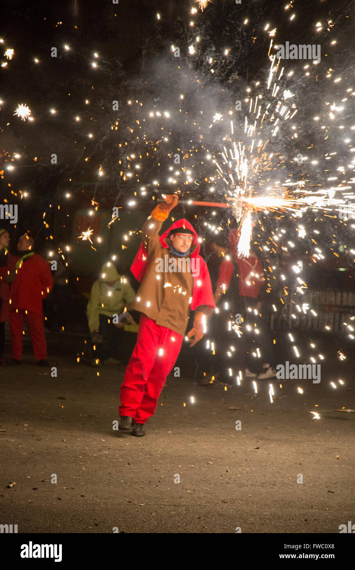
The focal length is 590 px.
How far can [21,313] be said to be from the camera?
9039 millimetres

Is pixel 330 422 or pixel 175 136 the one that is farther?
pixel 175 136

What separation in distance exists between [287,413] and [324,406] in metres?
0.73

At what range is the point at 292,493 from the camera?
418 cm

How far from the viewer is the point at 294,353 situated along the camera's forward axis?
12367mm

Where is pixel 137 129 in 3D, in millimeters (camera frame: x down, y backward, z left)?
(-2317, -8844, 589)

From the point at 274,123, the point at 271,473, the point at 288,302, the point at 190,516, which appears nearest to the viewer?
the point at 190,516

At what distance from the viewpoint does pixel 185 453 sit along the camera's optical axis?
16.7 ft

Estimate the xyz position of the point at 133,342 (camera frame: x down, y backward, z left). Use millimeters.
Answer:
(1101, -11352, 850)

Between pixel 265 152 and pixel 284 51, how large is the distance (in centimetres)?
160

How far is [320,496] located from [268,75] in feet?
19.7

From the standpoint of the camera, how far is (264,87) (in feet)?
26.7

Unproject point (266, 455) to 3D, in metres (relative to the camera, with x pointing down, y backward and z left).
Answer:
(1.48, -5.13, -0.77)

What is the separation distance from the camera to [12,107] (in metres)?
10.5

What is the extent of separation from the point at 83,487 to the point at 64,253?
11.7 meters

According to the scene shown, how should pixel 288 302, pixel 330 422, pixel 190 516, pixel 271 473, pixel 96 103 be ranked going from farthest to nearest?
pixel 288 302
pixel 96 103
pixel 330 422
pixel 271 473
pixel 190 516

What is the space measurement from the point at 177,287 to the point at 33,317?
3878mm

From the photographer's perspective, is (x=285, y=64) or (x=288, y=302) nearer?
(x=285, y=64)

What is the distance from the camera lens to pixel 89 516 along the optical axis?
140 inches

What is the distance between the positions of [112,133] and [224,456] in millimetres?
5919

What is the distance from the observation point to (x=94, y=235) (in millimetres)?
14586

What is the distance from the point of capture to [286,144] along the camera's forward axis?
799cm

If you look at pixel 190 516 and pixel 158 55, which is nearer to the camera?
pixel 190 516
